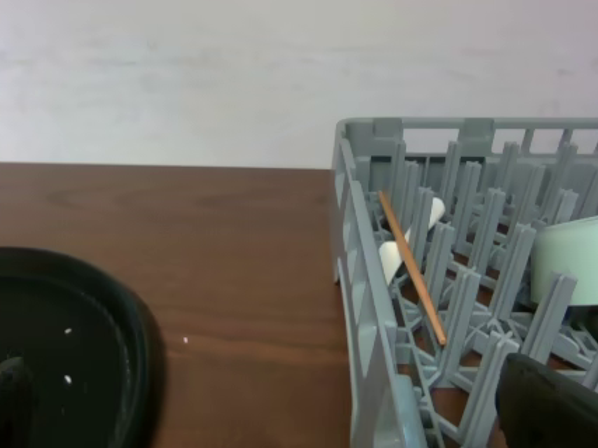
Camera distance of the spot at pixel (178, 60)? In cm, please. 56.2 cm.
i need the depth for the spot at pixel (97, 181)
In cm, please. 58.6 cm.
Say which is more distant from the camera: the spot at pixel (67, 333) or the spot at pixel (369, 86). The spot at pixel (369, 86).
